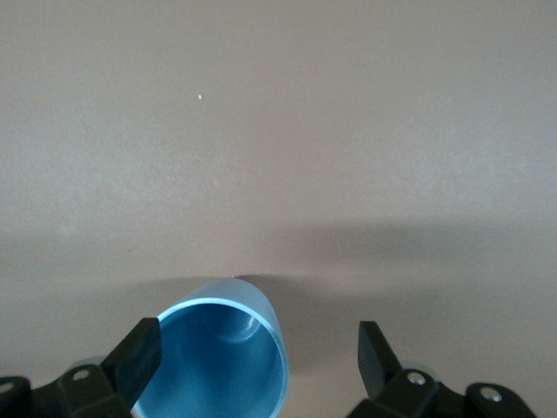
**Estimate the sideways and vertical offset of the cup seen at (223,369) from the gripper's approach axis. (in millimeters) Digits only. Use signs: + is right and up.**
(-30, -52)

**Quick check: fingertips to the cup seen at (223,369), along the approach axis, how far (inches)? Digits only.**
2.5

